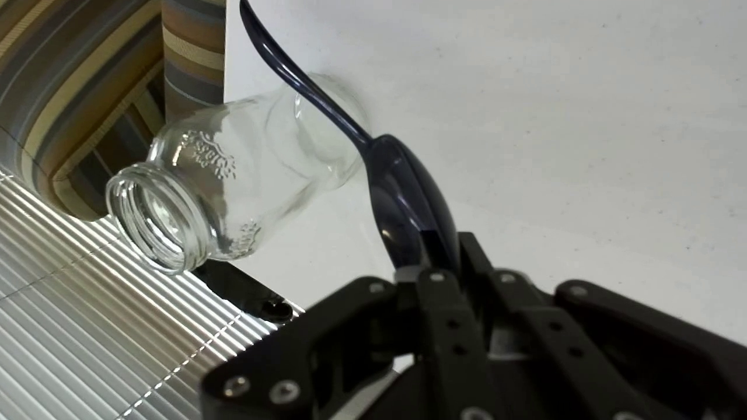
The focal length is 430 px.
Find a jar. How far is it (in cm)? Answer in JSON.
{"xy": [245, 159], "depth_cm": 23.2}
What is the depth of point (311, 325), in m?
0.10
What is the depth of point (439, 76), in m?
0.29
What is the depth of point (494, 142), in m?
0.29
